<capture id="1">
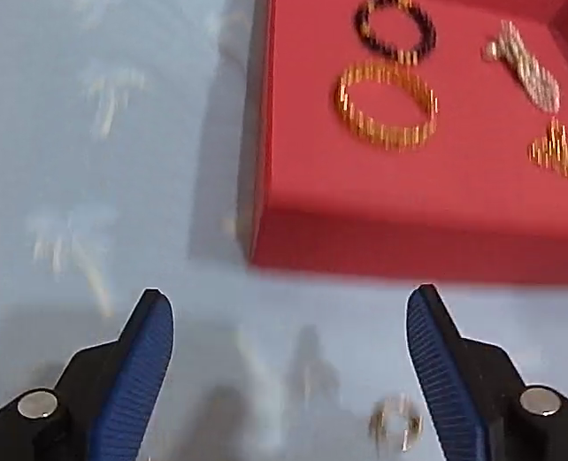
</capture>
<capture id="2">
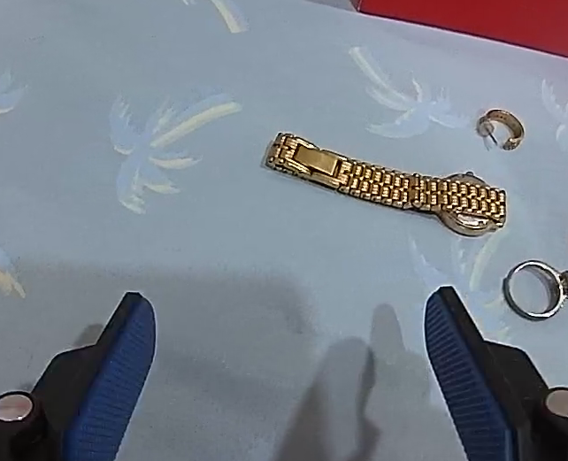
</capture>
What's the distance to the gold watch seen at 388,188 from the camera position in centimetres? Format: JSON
{"value_cm": 17.1}

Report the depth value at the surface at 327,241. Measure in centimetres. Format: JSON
{"value_cm": 16.1}

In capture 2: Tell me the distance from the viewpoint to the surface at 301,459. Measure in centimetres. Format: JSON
{"value_cm": 12.8}

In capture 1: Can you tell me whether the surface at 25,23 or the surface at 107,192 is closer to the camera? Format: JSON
{"value": "surface at 107,192"}

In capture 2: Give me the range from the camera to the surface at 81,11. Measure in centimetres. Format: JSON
{"value_cm": 19.9}

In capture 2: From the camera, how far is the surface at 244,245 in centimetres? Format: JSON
{"value_cm": 15.6}

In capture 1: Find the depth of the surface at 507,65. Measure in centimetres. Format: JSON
{"value_cm": 33.1}

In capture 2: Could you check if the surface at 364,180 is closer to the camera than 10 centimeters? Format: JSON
{"value": false}

